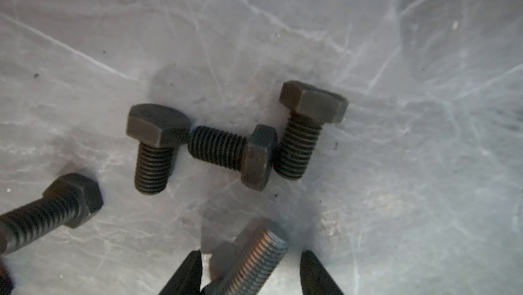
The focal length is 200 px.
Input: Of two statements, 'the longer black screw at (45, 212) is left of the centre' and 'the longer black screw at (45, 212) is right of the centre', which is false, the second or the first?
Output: the second
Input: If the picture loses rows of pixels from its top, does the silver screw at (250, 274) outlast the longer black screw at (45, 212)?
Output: yes
